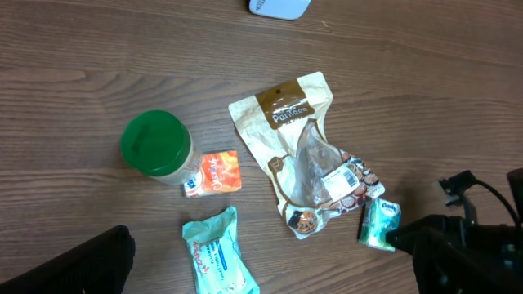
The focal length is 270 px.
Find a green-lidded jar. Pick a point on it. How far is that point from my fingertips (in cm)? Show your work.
Where the fingertips would meet: at (259, 241), depth ≈ 9.5 cm
Green-lidded jar: at (158, 148), depth ≈ 26.5 cm
Ahead = object depth - fingertip depth = 26.5 - 9.5 = 17.0 cm
Right of the fingertips ≈ -10.2 cm
Down from the fingertips ≈ -3.3 cm
Total distance = √(ahead² + right² + down²) = √(17.0² + (-10.2)² + (-3.3)²) = 20.1 cm
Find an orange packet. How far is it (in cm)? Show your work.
Position in the image: (216, 180)
Edge pixels: (208, 154), (214, 193)
Apparent span = √((214 - 208)² + (193 - 154)²) = 39 px
Real span ≈ 5.1 cm
Distance from the camera = focal length × real span / apparent span = 270 × 5.1 / 39 = 35.3 cm
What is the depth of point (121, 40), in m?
0.349
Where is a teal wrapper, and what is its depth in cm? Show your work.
Position in the image: (222, 274)
Edge pixels: (193, 265), (239, 251)
Apparent span = √((239 - 193)² + (265 - 251)²) = 48 px
Real span ≈ 5.9 cm
Distance from the camera = focal length × real span / apparent span = 270 × 5.9 / 48 = 33.2 cm
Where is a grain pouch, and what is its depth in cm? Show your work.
Position in the image: (325, 183)
Edge pixels: (271, 88), (339, 214)
Apparent span = √((339 - 271)² + (214 - 88)²) = 143 px
Real span ≈ 21.3 cm
Distance from the camera = focal length × real span / apparent span = 270 × 21.3 / 143 = 40.2 cm
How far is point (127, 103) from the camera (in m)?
0.344
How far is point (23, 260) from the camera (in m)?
0.294
